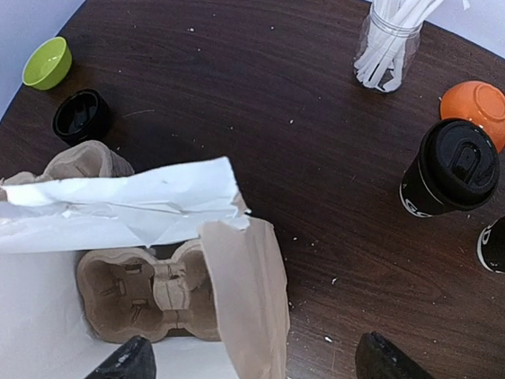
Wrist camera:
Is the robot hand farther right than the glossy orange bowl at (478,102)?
Nope

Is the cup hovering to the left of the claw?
Nope

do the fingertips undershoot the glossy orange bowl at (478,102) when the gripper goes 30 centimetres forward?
Nope

